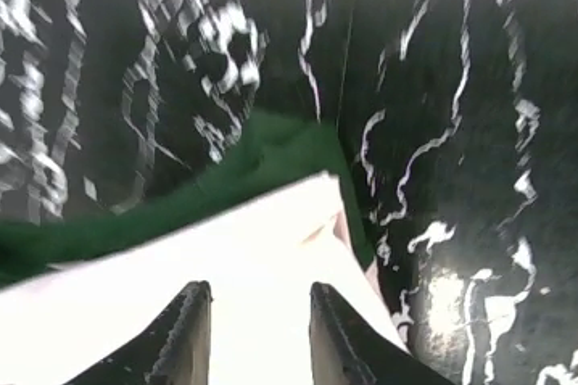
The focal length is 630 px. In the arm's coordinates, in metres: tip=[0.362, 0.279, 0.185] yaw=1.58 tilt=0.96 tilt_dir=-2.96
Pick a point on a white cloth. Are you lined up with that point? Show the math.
White cloth: at (260, 253)
Where the gripper would land, going straight down: (343, 277)
Offset right in the image ≈ -0.037 m
Offset up in the image ≈ 0.011 m
Image right, in the arm's axes = (cos(yaw), sin(yaw)) = (cos(1.58), sin(1.58)) = (-0.009, 1.000)
Image up, in the arm's axes = (-sin(yaw), cos(yaw)) = (-1.000, -0.009)
Move = offset right × image right + offset up × image up = -0.037 × (-0.009, 1.000) + 0.011 × (-1.000, -0.009) = (-0.011, -0.037) m
Target = tip + move = (0.362, 0.279) + (-0.011, -0.037) = (0.351, 0.242) m
Distance to move = √((-0.011)² + (-0.037)²) = 0.039 m
Lined up (within 0.02 m)? 0.039 ≥ 0.02, so no
